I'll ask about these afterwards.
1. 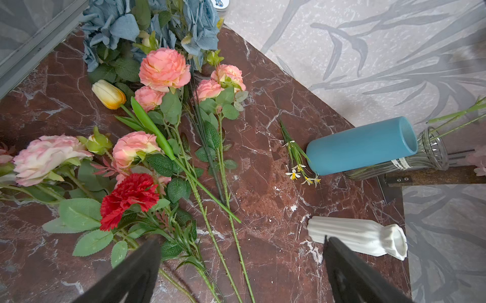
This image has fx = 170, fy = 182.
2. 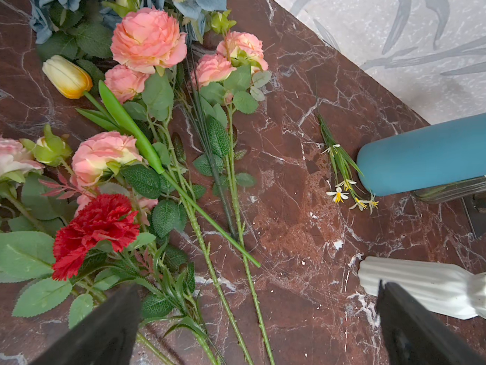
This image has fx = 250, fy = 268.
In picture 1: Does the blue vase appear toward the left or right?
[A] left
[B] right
B

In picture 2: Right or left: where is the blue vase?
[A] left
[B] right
B

